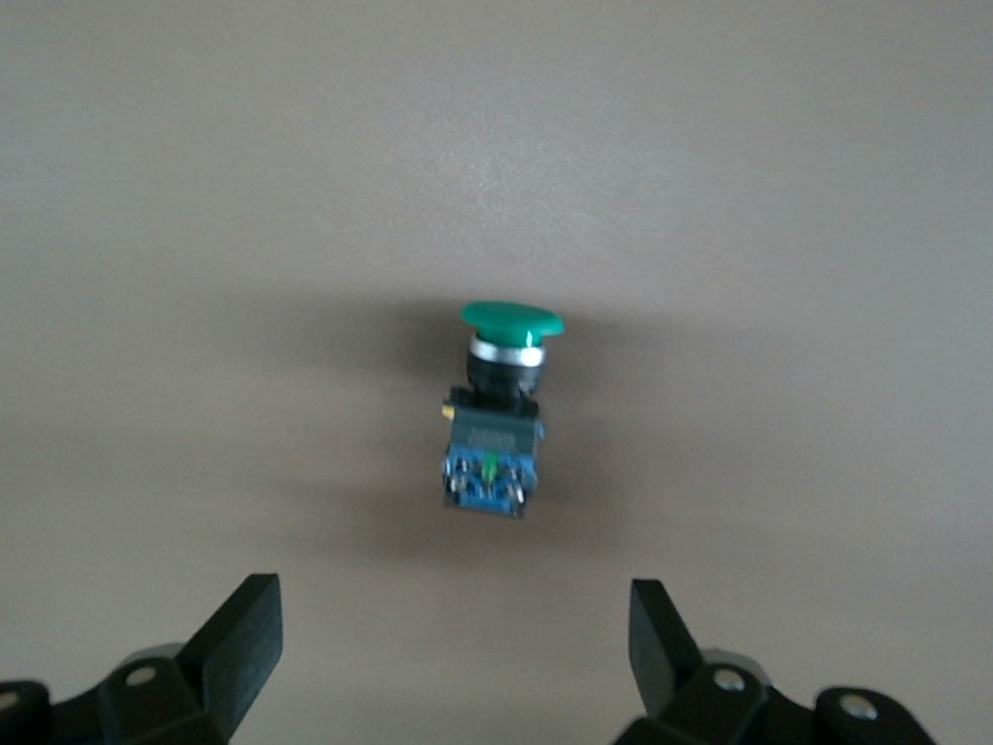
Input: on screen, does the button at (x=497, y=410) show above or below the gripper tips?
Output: The button at (x=497, y=410) appears above the gripper tips in the frame.
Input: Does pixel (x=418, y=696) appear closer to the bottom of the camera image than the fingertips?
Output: Yes.
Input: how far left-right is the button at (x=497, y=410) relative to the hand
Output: To be in line with the button at (x=497, y=410), the fingertips should slide 10 millimeters right.
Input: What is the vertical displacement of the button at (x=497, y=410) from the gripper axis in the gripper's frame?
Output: In the tool frame, the up-or-down offset from the tool line to the button at (x=497, y=410) is 38 millimeters up.
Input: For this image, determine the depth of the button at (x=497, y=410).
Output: The button at (x=497, y=410) has a depth from the camera of 229 millimeters.
